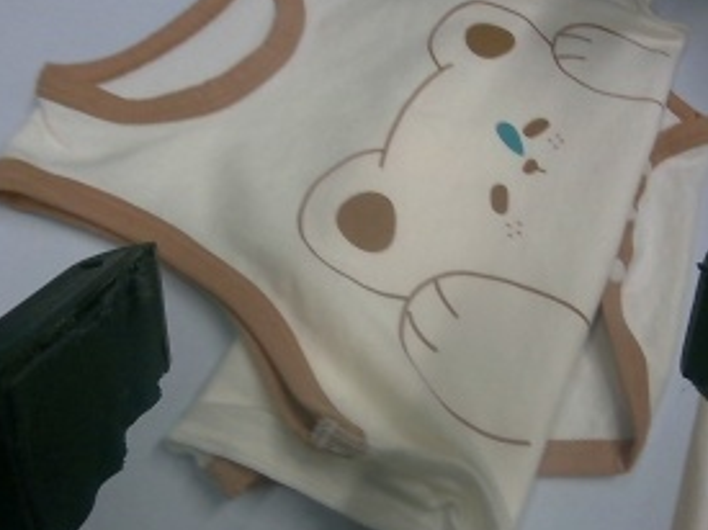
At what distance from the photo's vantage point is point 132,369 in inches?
3.32

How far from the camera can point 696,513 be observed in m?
0.196

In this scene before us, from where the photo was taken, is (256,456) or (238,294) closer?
(256,456)

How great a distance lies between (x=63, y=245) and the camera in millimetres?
182

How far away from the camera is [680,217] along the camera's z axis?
0.699 ft

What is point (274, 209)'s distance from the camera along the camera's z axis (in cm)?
19.5

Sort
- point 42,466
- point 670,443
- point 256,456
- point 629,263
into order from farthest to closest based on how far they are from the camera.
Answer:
point 629,263 > point 670,443 > point 256,456 > point 42,466

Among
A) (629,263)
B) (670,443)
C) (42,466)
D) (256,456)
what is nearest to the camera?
(42,466)

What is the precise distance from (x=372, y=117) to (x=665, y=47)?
0.156m

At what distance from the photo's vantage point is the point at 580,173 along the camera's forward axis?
217 mm

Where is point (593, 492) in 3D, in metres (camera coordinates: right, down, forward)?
(0.071, 0.068, 0.165)

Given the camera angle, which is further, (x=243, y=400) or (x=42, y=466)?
(x=243, y=400)

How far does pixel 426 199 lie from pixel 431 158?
2.0cm

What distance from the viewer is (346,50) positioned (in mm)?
238

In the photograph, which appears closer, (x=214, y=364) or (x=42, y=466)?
(x=42, y=466)

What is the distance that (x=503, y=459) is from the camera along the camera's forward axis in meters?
0.160

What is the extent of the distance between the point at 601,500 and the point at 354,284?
0.099 meters

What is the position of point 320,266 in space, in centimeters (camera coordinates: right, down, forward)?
(-1.1, 0.0, 18.6)

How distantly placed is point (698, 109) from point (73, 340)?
277 mm

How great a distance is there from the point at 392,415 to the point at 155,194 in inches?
4.27

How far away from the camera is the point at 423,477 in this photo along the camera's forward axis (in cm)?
15.7

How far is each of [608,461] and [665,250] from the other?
3.34 inches

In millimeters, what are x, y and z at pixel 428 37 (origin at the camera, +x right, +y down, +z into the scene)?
(34, -102, 246)
